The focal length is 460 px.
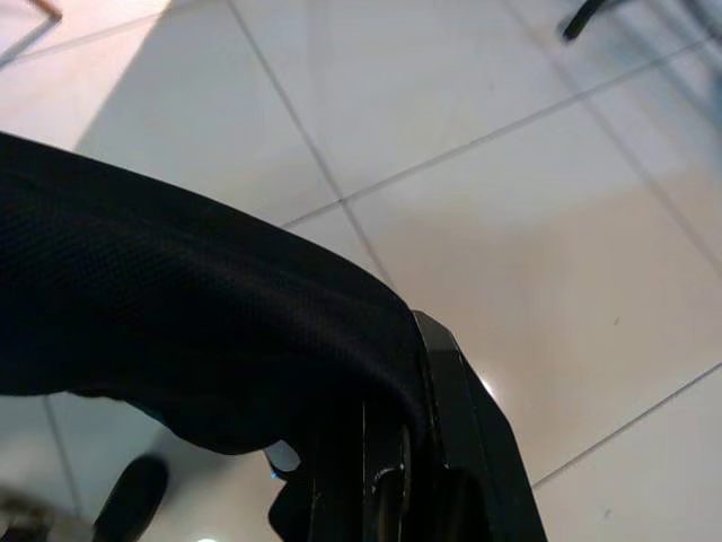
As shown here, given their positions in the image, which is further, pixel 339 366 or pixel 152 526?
pixel 152 526

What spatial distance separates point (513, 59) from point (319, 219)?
20.35 inches

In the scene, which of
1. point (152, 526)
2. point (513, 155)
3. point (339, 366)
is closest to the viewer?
point (339, 366)

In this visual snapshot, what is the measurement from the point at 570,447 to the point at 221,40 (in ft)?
3.159

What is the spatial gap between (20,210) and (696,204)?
1.023 metres

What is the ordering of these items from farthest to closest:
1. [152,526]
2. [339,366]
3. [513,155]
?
[513,155] > [152,526] > [339,366]

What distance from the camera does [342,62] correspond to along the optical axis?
0.895m

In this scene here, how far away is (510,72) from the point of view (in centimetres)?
89.8

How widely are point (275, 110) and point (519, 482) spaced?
877mm

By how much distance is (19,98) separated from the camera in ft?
2.784

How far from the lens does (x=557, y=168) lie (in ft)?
2.758

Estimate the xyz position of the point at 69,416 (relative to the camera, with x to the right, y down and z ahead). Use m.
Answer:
(-0.424, 0.220, 0.667)

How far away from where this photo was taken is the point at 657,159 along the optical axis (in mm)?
854

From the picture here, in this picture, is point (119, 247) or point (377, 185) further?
point (377, 185)

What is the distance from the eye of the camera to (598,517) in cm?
66.2

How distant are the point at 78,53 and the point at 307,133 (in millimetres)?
479

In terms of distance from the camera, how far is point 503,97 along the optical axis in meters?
0.879

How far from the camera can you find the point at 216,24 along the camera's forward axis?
91.5 centimetres

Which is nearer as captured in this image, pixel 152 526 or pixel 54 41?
pixel 152 526

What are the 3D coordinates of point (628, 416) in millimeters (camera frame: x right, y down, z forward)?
(425, 236, 711)

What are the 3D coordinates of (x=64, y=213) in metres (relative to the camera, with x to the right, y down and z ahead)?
(-0.047, -0.008, 0.073)

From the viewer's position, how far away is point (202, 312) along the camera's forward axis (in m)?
0.073

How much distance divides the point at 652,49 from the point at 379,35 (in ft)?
1.842
